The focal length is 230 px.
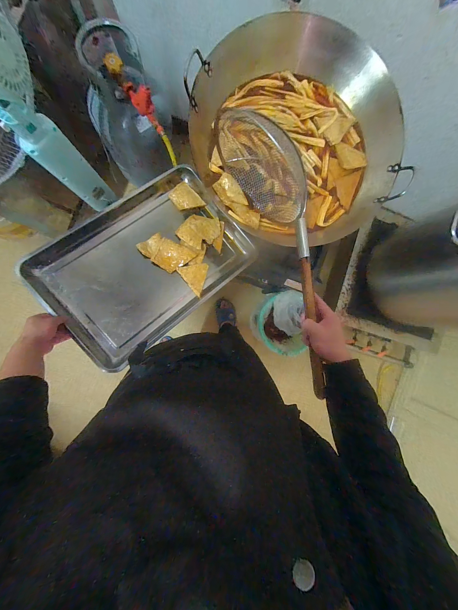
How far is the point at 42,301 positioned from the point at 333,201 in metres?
0.819

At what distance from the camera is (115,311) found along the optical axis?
0.627m

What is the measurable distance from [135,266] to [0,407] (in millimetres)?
441

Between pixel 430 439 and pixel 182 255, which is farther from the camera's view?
pixel 430 439

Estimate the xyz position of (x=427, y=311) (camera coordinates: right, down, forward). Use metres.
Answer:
(0.931, 0.032, 1.055)

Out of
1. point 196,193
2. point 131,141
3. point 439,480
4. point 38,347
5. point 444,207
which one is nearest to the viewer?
point 38,347

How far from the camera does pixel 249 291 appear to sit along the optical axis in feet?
4.206

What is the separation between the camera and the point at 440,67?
2.146ft

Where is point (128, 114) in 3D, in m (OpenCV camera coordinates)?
(-0.336, -0.637, 0.752)

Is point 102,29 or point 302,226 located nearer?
point 302,226

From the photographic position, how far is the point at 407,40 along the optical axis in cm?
64.0

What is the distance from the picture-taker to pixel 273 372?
1.241 m

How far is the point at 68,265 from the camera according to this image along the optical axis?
0.598 m

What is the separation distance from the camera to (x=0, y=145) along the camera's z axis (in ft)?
1.592

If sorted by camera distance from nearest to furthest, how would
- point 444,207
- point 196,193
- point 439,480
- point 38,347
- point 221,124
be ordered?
point 38,347 < point 221,124 < point 196,193 < point 444,207 < point 439,480

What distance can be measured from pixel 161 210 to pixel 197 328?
70.3cm

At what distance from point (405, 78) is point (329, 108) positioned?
30.8cm

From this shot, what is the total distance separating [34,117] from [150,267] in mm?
372

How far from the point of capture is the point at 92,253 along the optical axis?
62.5cm

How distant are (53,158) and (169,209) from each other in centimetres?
28.8

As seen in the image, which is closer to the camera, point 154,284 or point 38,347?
point 38,347

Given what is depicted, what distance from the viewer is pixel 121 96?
2.343 ft

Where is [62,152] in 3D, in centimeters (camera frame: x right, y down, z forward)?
(-37.4, -34.4, 50.6)
